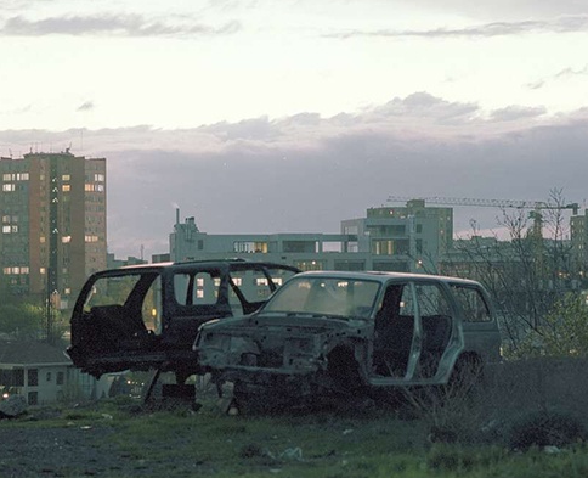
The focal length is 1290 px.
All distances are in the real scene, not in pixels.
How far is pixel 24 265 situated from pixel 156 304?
46808 millimetres

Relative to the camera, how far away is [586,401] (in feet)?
47.5

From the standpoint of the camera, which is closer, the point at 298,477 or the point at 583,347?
the point at 298,477

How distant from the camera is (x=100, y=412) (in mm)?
15924

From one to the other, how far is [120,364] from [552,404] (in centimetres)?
523

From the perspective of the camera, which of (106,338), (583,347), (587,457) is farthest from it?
(583,347)

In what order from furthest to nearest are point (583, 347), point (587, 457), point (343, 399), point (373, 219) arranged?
point (373, 219) > point (583, 347) > point (343, 399) > point (587, 457)

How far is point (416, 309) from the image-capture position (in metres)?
13.8

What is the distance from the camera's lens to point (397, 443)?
39.4 ft

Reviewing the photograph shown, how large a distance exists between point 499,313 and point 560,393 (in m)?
24.6

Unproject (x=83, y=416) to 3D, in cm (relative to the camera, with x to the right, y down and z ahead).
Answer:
(-245, 208, 1542)

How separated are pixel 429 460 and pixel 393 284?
4.05 meters

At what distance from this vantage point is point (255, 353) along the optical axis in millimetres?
13459

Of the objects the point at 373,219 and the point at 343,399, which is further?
the point at 373,219

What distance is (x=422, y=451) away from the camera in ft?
37.2

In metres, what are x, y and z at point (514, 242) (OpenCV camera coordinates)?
(6.96, 0.11, 40.51)

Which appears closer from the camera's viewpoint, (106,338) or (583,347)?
(106,338)

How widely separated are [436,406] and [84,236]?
50.3 meters

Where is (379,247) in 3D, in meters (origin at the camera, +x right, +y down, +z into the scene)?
(3.15, 0.32, 47.36)

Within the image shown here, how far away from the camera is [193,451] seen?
1195 cm

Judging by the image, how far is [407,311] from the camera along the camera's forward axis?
14.7 metres

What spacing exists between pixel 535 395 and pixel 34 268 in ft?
163

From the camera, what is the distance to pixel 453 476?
7013 mm
